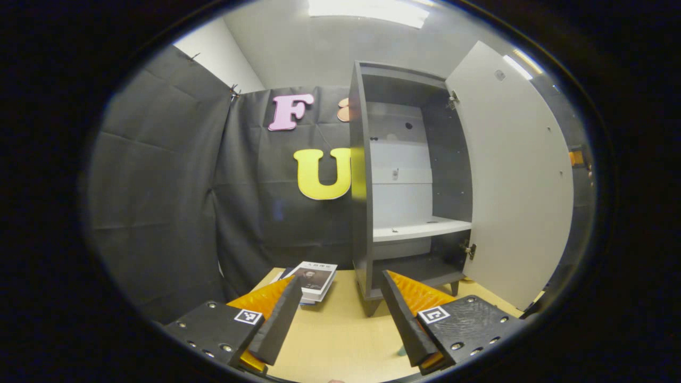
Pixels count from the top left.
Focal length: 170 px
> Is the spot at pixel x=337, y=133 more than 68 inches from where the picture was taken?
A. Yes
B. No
B
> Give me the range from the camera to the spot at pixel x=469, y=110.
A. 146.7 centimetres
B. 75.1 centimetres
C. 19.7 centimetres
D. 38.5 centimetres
D
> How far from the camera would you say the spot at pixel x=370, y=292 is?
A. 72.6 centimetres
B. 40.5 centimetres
B
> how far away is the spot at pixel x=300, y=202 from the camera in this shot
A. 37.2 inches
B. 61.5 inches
A
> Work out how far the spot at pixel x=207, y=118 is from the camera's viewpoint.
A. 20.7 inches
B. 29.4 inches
B
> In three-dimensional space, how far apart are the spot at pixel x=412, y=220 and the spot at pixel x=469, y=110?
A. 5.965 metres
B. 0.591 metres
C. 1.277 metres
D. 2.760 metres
B
